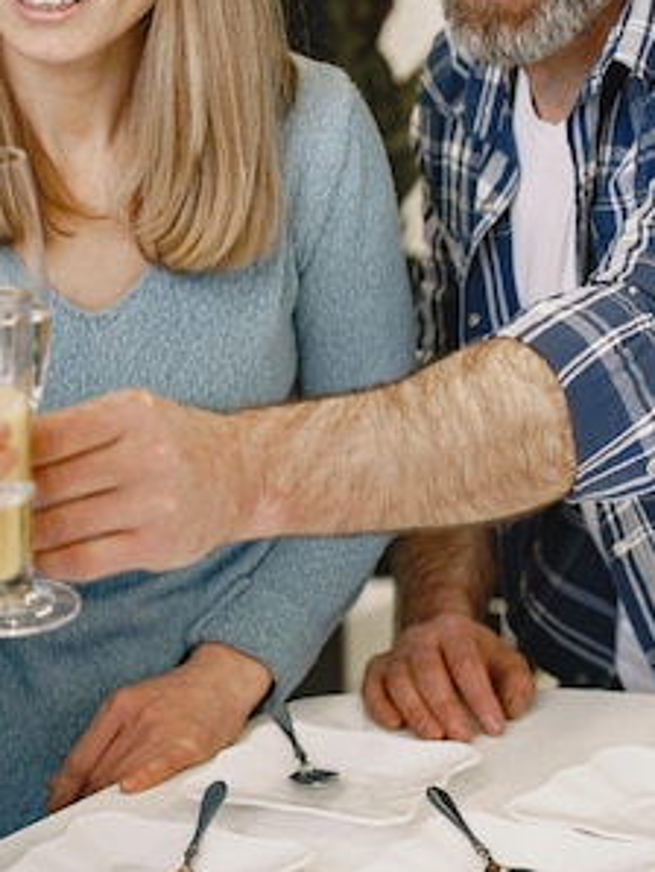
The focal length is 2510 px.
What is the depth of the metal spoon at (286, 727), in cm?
174.3
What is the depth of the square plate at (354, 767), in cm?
173.9
